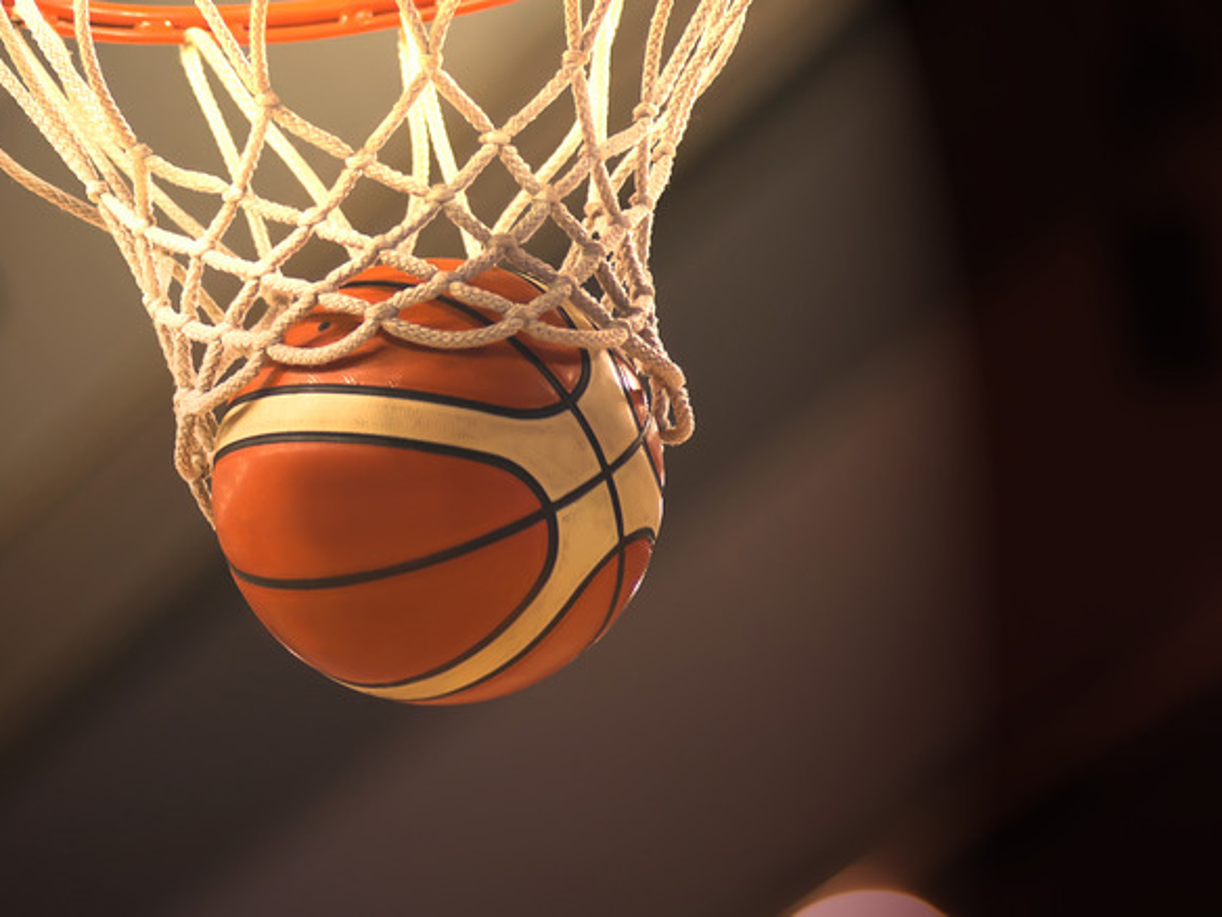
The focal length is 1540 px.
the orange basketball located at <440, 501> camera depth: 82 centimeters
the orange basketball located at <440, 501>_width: 24 centimeters
